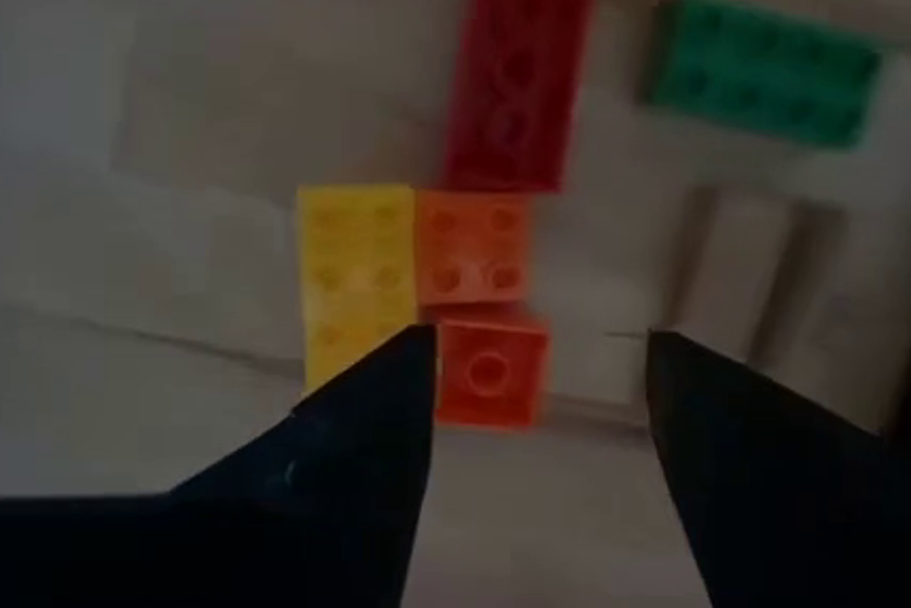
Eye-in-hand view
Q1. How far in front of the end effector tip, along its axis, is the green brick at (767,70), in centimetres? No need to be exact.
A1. Approximately 10 cm.

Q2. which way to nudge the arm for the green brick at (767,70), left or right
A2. Right.

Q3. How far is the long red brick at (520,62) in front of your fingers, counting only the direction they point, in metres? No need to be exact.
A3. Approximately 0.09 m.

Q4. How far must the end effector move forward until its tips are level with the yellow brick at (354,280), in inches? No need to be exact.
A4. Approximately 3 in.

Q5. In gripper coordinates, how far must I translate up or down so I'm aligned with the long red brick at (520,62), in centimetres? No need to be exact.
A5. Up: 3 cm.

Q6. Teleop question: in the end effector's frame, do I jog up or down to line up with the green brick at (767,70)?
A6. Up.

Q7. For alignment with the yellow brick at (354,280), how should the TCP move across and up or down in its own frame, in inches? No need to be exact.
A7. Left: 2 in / down: 1 in.

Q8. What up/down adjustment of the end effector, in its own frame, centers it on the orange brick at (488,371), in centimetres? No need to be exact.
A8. Down: 5 cm.

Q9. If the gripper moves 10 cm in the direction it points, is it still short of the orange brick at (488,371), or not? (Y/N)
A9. N.

